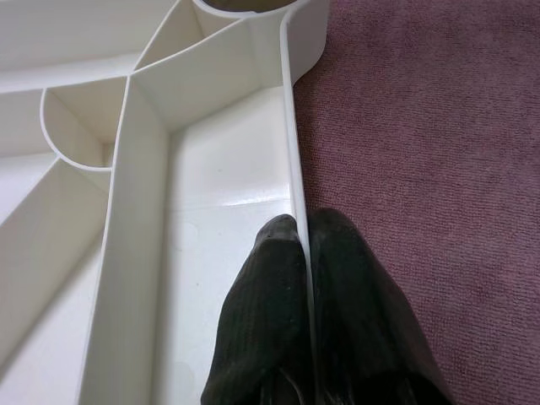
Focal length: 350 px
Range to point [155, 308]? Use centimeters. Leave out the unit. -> 13.4
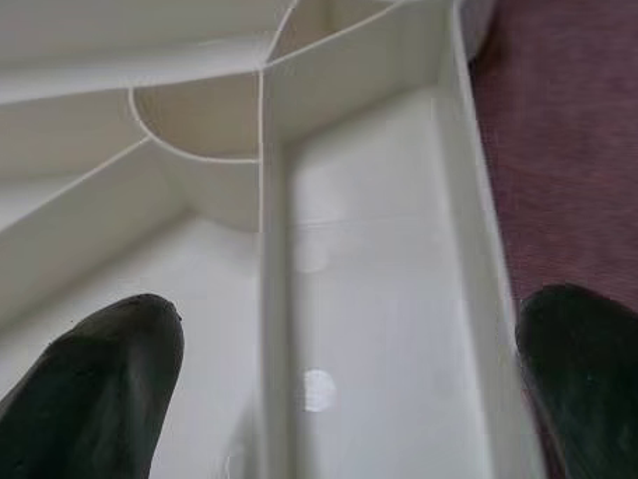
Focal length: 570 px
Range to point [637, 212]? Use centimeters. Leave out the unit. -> 18.5
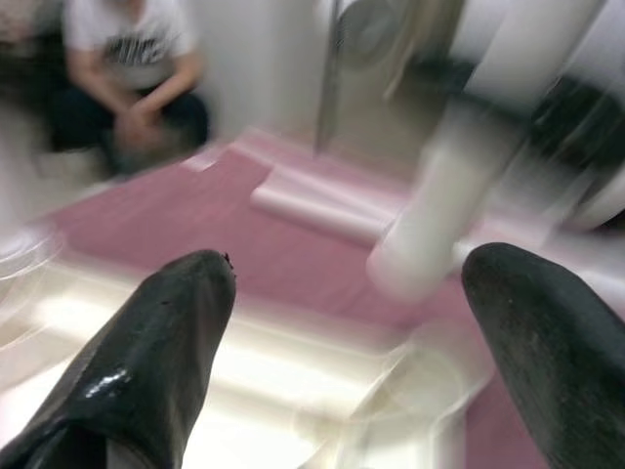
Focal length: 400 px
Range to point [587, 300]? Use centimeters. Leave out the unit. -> 6.8
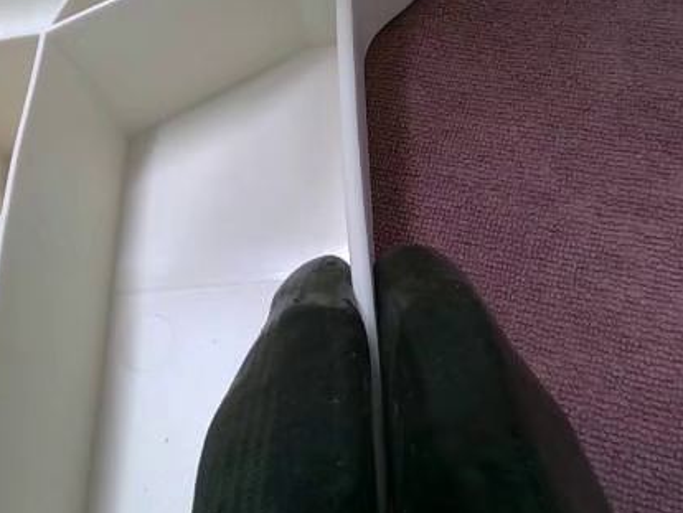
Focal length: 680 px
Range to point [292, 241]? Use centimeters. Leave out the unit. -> 13.8
